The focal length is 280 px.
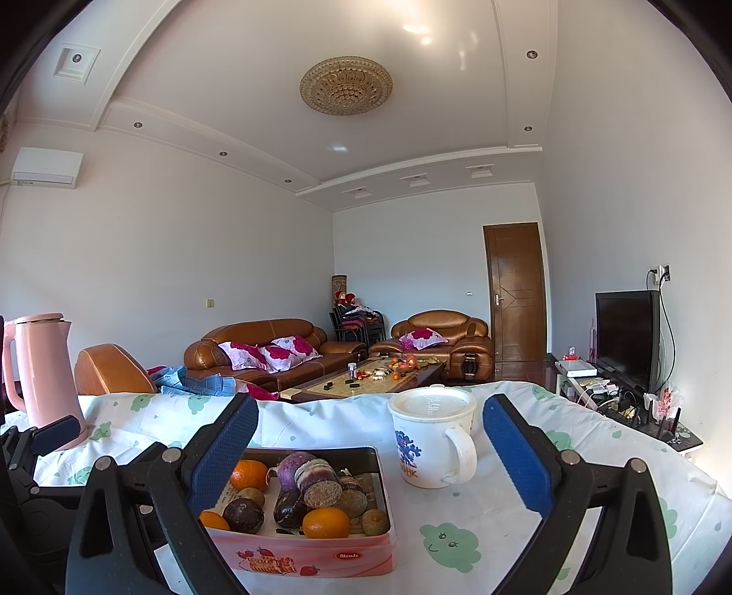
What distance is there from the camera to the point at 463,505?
22.1cm

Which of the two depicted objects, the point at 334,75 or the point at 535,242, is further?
the point at 535,242

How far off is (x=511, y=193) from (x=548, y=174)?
1.077 meters

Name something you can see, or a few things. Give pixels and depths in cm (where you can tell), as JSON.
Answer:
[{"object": "white mug", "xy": [433, 442], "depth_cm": 25.2}, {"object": "counter", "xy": [503, 540]}, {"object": "pink tin", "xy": [320, 556]}]

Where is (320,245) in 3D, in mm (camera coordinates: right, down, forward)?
(-837, -1182, 4625)

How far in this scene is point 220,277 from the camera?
2853mm

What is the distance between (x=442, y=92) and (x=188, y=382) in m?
2.983

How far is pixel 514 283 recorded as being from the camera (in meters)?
3.845

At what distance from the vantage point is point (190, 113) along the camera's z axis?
1698 millimetres

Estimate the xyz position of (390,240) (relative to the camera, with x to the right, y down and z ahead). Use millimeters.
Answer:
(344, -1253, 4571)

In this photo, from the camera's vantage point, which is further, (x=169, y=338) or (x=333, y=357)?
(x=333, y=357)

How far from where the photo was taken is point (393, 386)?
1746 millimetres

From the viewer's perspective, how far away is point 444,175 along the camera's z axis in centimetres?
362.8

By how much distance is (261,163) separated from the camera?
298.5 cm

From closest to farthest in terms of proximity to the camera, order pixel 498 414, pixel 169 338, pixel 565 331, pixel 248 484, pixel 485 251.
pixel 498 414
pixel 248 484
pixel 169 338
pixel 565 331
pixel 485 251

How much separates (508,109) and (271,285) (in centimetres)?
355.7

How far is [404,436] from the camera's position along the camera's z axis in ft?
0.885

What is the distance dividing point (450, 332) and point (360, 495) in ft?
11.754
